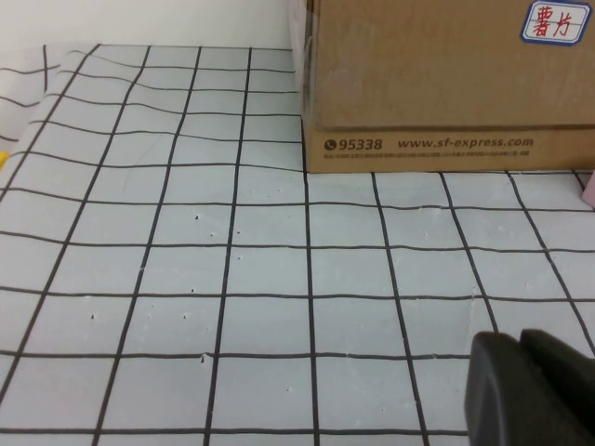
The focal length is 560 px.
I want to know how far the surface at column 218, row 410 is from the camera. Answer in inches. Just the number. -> 10.4
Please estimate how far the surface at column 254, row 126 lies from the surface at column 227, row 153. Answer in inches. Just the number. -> 1.7
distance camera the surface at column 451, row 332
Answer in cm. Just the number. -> 30.0
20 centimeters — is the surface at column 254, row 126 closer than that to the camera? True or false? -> False.
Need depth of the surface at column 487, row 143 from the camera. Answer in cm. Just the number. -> 39.2
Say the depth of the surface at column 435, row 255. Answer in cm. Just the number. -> 34.4
